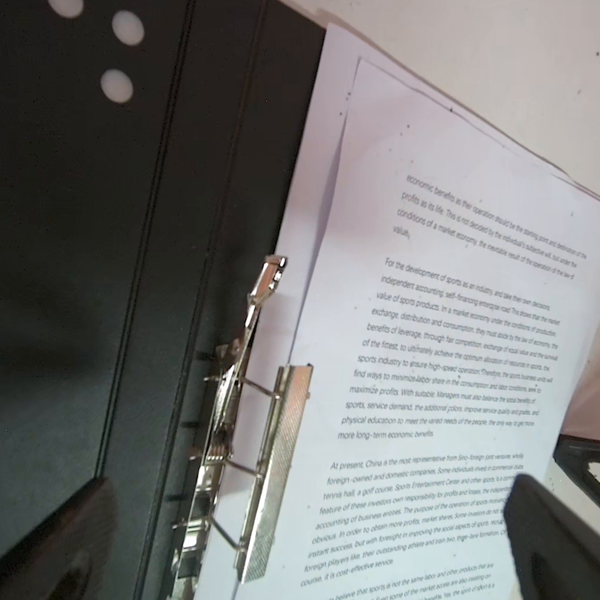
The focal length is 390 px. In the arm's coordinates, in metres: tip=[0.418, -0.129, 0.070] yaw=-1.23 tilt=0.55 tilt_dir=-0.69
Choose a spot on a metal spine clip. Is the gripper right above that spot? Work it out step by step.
Metal spine clip: pixel (212, 450)
Where the gripper would land: (231, 411)
Gap right in the picture ~ -0.008 m
Gap up in the picture ~ -0.011 m
Picture right, in the arm's axes = (cos(yaw), sin(yaw)) = (cos(-1.23), sin(-1.23)) = (0.334, -0.942)
Picture up, in the arm's axes = (-sin(yaw), cos(yaw)) = (0.942, 0.334)
Move = gap right * picture right + gap up * picture up = -0.008 * (0.334, -0.942) + (-0.011) * (0.942, 0.334) = (-0.013, 0.004) m
Goal = tip + move = (0.418, -0.129) + (-0.013, 0.004) = (0.405, -0.125) m
Length of the move = sqrt((-0.013)**2 + 0.004**2) = 0.014 m
Lined up (within 0.02 m)? 0.014 < 0.02, so yes
